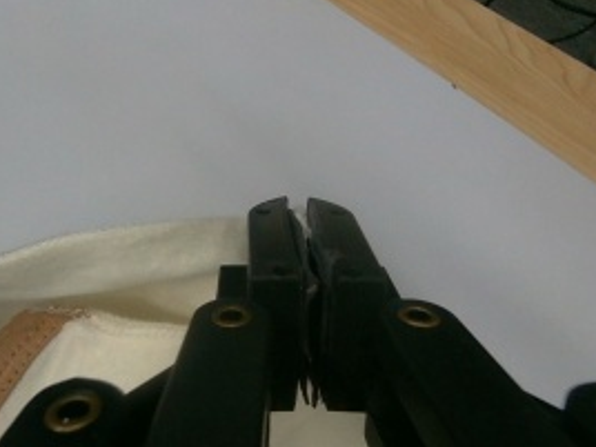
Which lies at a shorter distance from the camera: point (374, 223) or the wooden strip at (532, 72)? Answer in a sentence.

Looking at point (374, 223) and the wooden strip at (532, 72), the camera sits closer to point (374, 223).

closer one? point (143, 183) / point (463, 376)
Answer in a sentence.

Measured from the camera, the closer of point (143, 183) and point (463, 376) is point (463, 376).

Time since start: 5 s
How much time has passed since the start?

5 seconds

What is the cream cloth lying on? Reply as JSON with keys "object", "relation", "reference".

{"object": "cream cloth", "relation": "on", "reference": "white surface"}

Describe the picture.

A black two-fingered gripper reaches over a pale surface with a cream cloth that has a brown patch at the lower left, and a light wooden edge crosses the top right corner.

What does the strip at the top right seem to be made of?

Light-coloured wood

